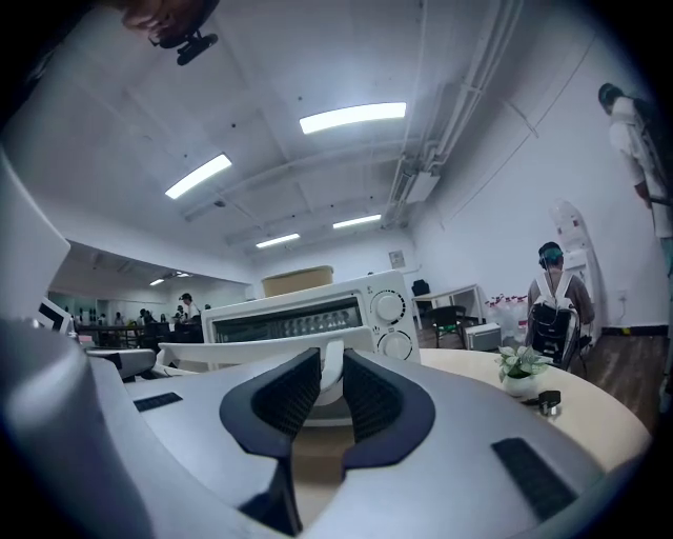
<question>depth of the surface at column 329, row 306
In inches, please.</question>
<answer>10.6 inches</answer>
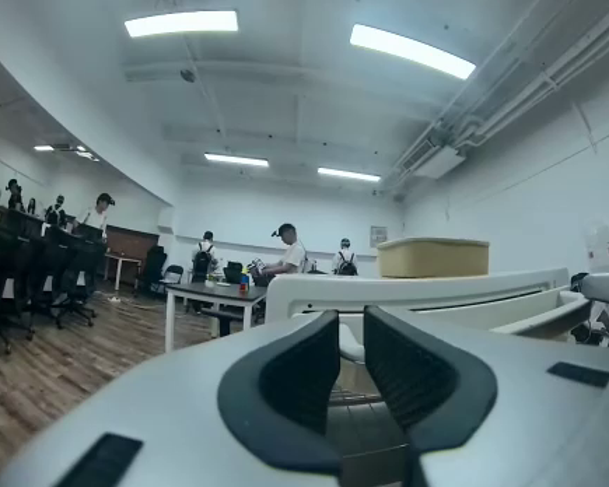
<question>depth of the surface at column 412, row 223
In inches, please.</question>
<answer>172.1 inches</answer>
